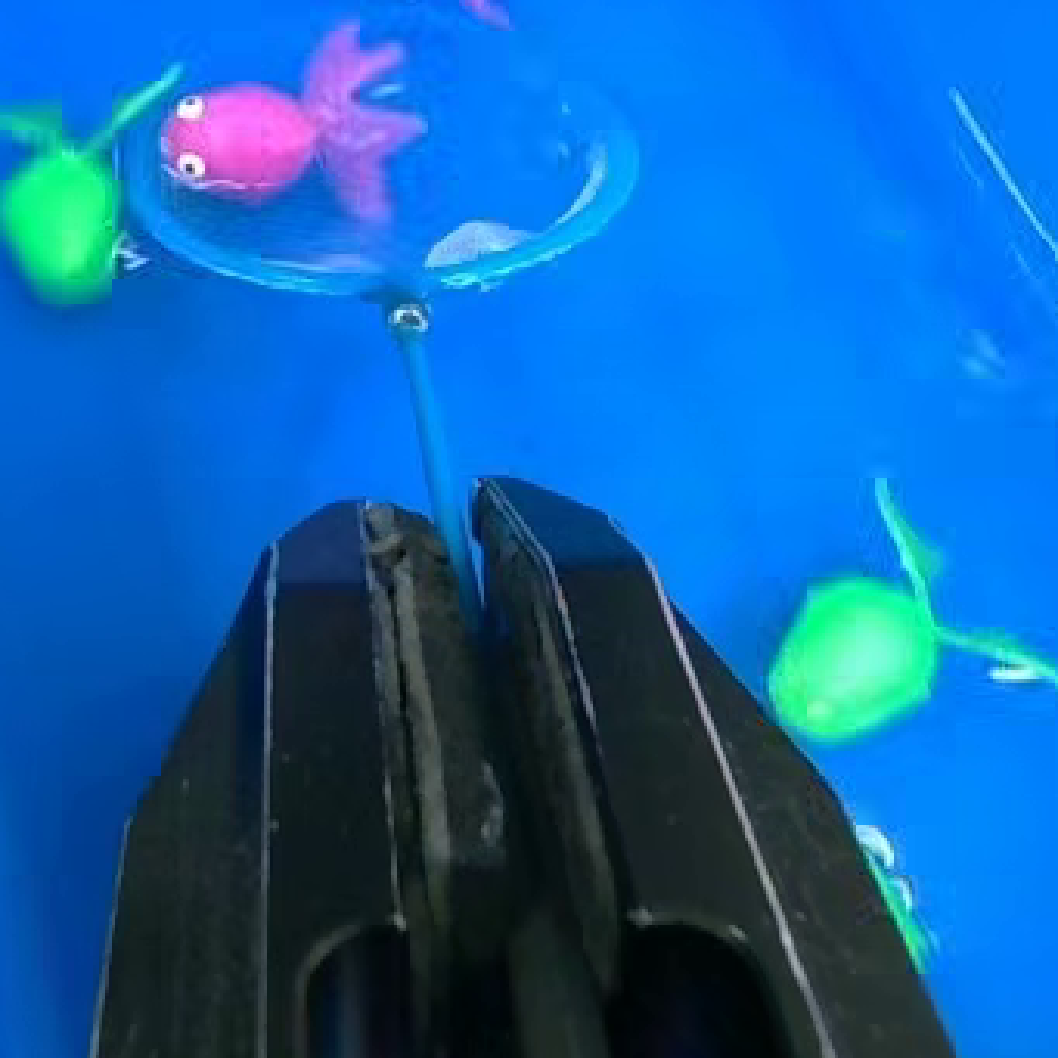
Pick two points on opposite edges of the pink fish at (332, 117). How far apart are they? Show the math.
Physical span ≈ 3.7 cm
Edges: (192, 96), (422, 132)
Apparent span = √((422 − 192)² + (132 − 96)²) = 233 px
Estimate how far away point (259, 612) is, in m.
0.072
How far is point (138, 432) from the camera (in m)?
0.173
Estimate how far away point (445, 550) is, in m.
0.085
